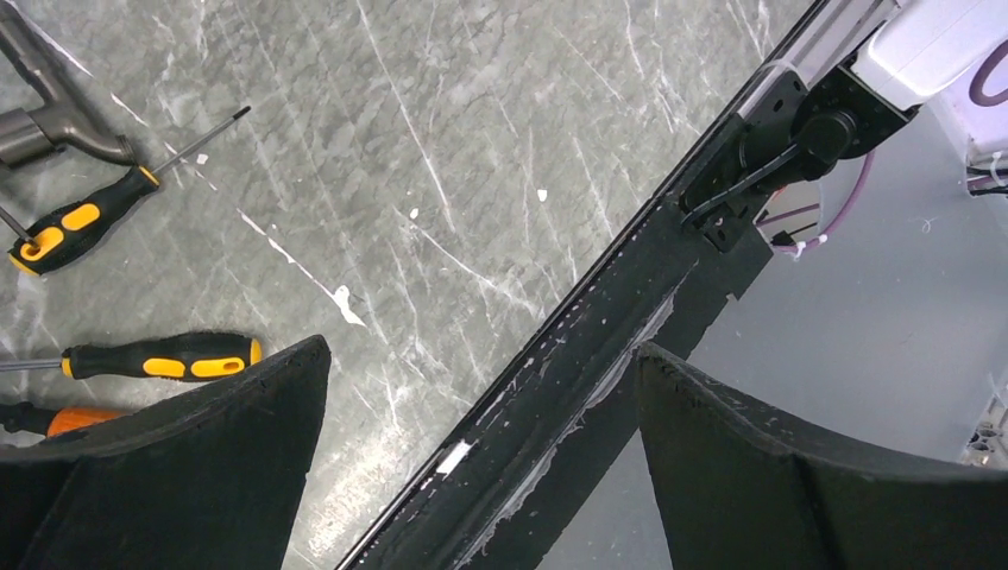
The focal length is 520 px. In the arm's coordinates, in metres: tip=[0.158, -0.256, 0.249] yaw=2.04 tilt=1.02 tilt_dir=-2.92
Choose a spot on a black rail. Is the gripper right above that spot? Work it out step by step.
Black rail: pixel (594, 358)
Where the gripper would land: (373, 335)
Offset right in the image ≈ 0.182 m
Offset up in the image ≈ -0.017 m
Image right, in the arm's axes = (cos(yaw), sin(yaw)) = (cos(2.04), sin(2.04)) = (-0.452, 0.892)
Image up, in the arm's axes = (-sin(yaw), cos(yaw)) = (-0.892, -0.452)
Move = offset right · image right + offset up · image up = 0.182 · (-0.452, 0.892) + (-0.017) · (-0.892, -0.452) = (-0.067, 0.170) m
Goal = tip + move = (0.158, -0.256) + (-0.067, 0.170) = (0.091, -0.086) m
Length of the move = √((-0.067)² + 0.170²) = 0.183 m
Lined up (within 0.02 m)? 0.183 ≥ 0.02, so no
